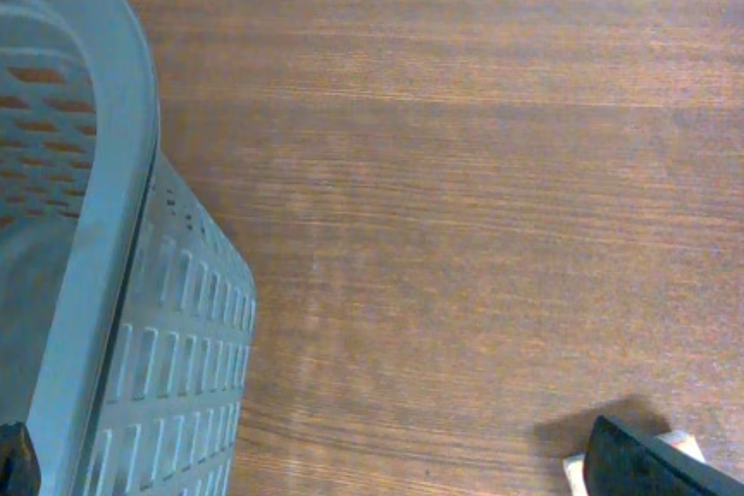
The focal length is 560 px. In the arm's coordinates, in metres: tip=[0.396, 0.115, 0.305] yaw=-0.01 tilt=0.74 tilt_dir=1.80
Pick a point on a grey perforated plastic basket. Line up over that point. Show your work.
Grey perforated plastic basket: pixel (9, 278)
Where the gripper would land: (408, 412)
Error right in the image ≈ -0.315 m
Error up in the image ≈ 0.102 m
Image right, in the arm's axes = (cos(yaw), sin(yaw)) = (cos(-0.01), sin(-0.01)) = (1.000, -0.010)
Image up, in the arm's axes = (-sin(yaw), cos(yaw)) = (0.010, 1.000)
Move = error right * image right + error up * image up = -0.315 * (1.000, -0.010) + 0.102 * (0.010, 1.000) = (-0.314, 0.105) m
Goal = tip + move = (0.396, 0.115) + (-0.314, 0.105) = (0.082, 0.220) m
Distance to move = sqrt((-0.314)^2 + 0.105^2) = 0.331 m
Lined up already (within 0.02 m)? 0.331 >= 0.02, so no
